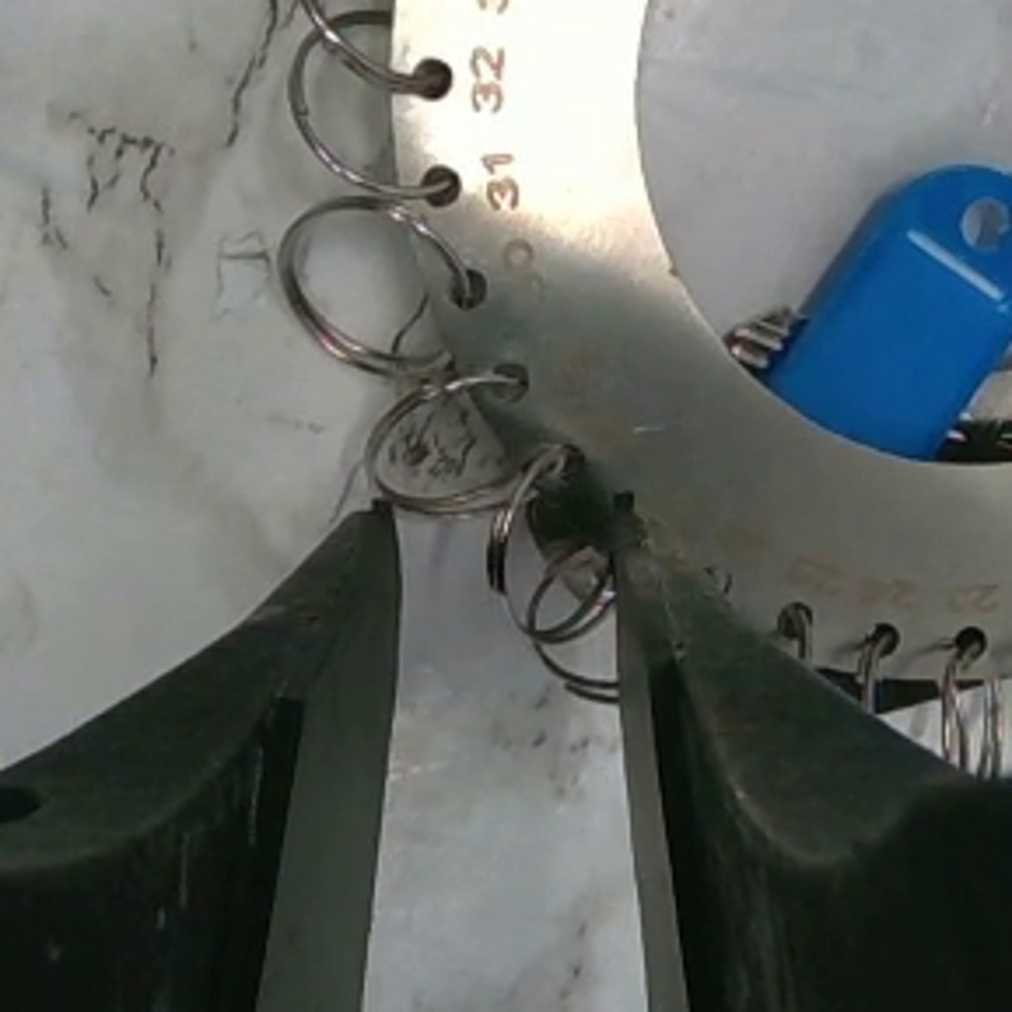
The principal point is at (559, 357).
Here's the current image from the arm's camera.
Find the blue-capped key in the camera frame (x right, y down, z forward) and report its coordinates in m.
(0.043, -0.007, 0.162)
